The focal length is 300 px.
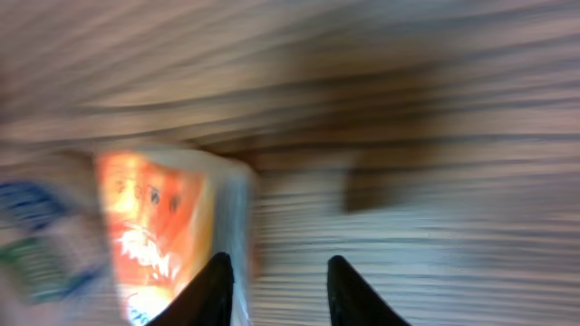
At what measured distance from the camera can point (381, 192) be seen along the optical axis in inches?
4.17

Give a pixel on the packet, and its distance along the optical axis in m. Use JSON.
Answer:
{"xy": [154, 226], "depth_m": 0.122}

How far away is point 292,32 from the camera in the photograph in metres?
0.097

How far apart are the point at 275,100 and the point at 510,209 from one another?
3.43 inches

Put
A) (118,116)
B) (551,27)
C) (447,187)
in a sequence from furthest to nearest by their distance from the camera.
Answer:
(118,116) > (447,187) > (551,27)

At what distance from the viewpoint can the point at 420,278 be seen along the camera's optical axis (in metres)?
0.113

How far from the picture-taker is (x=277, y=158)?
11.2 cm

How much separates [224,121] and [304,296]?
84mm

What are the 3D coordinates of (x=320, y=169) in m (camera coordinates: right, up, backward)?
(0.012, -0.003, -0.109)

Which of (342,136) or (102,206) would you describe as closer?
(342,136)

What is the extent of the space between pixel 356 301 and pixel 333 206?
0.051 meters

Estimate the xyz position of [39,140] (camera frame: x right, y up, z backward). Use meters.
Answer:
(-0.121, 0.010, -0.142)

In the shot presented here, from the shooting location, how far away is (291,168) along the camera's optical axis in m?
0.112

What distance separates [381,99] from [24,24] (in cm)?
15.0

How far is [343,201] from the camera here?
11.1 cm

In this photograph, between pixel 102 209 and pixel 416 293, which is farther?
pixel 102 209

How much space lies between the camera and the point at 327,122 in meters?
0.103

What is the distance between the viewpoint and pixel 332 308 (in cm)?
8.6
